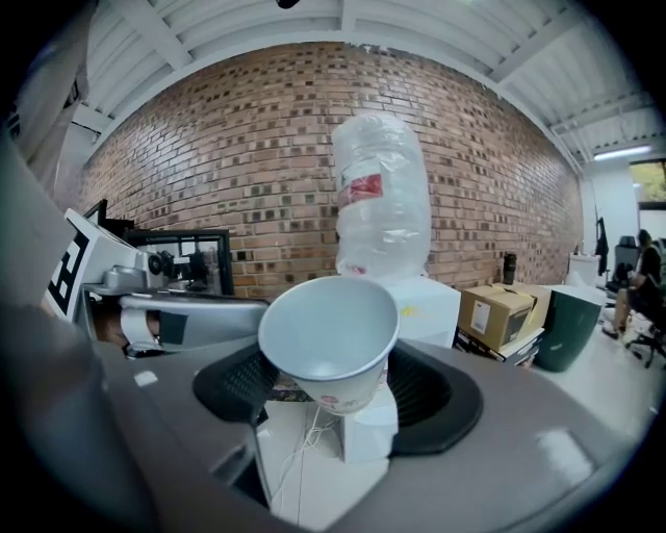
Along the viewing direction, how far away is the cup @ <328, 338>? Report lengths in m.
Approximately 0.098 m
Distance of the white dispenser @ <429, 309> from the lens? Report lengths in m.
Approximately 0.309 m
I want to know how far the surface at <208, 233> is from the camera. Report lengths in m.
Approximately 0.474 m
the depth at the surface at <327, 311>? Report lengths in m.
Approximately 0.098 m
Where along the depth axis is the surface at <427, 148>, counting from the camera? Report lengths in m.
Approximately 0.654 m
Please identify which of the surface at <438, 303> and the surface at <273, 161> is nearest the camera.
The surface at <438, 303>
